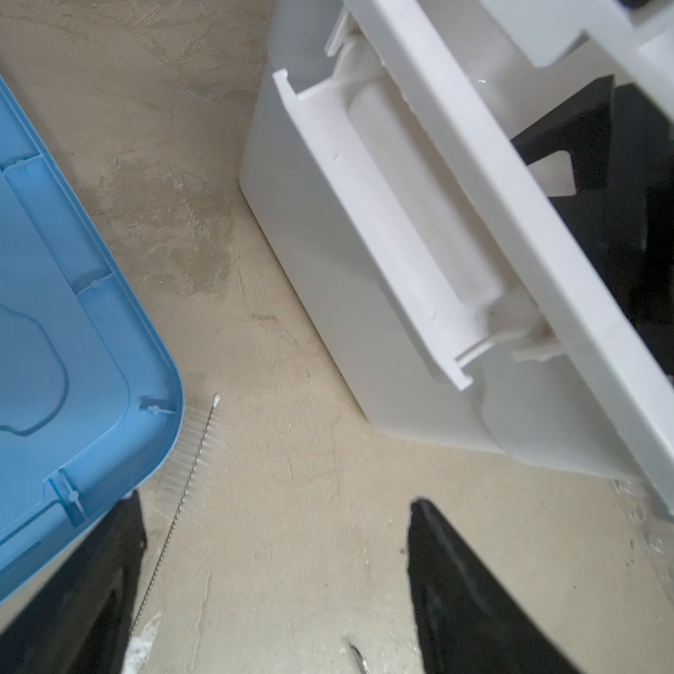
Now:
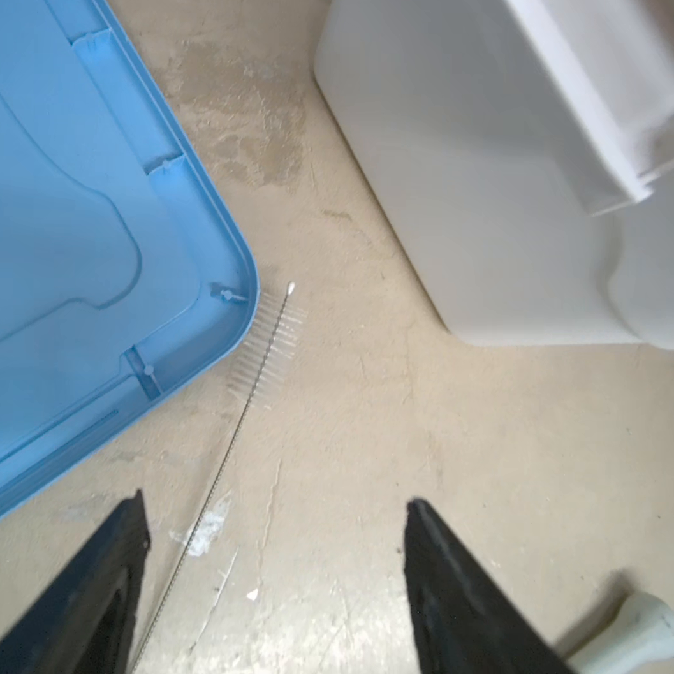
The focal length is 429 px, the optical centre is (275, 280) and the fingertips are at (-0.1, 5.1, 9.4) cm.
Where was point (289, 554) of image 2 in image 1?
[219, 673]
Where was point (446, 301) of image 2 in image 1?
[366, 398]
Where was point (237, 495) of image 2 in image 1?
[165, 616]
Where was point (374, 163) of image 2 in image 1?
[296, 270]
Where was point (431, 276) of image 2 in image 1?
[352, 374]
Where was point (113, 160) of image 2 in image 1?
[41, 283]
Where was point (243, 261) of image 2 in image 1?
[170, 374]
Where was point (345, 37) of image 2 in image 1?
[260, 167]
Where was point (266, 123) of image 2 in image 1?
[194, 233]
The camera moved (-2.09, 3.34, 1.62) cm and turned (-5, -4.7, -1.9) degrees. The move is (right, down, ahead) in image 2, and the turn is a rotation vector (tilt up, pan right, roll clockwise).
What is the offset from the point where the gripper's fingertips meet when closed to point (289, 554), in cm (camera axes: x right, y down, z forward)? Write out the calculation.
In image 1: (219, 673)
Lens distortion: small, but non-square pixels can throw off triangulation
Estimated depth ≈ 19.8 cm
Right of the camera ≈ 0.7 cm
Down from the camera ≈ 11.9 cm
From the fingertips = (right, down, depth) - fingertips = (0.7, 11.9, 19.8) - (-0.1, 5.1, 9.4) = (0.8, 6.8, 10.4) cm
Is that point where the fingertips would close? no
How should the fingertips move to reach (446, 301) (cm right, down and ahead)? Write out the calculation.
In image 1: (366, 398)
Lens distortion: small, but non-square pixels can throw off triangulation
Estimated depth ≈ 22.8 cm
Right of the camera = (x - centre x) * depth / focal length = (446 - 275) * 22.8 / 429 = 9.1 cm
Down from the camera = (y - centre y) * depth / focal length = (301 - 280) * 22.8 / 429 = 1.1 cm
From the fingertips = (right, down, depth) - fingertips = (9.1, 1.1, 22.8) - (-0.1, 5.1, 9.4) = (9.2, -4.0, 13.4) cm
Is that point where the fingertips would close? no
